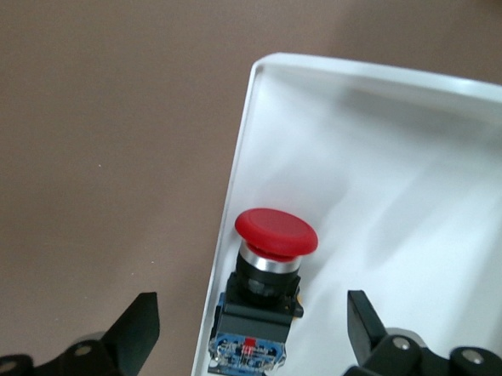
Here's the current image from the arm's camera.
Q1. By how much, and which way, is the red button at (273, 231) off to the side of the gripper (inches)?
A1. 0.4 in right

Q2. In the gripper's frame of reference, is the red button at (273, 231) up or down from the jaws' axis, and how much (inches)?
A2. 1.0 in up

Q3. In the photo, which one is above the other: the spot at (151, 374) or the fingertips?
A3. the fingertips

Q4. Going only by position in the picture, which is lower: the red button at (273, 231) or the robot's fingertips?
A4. the robot's fingertips

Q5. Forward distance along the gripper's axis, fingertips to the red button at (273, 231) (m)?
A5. approximately 0.026 m

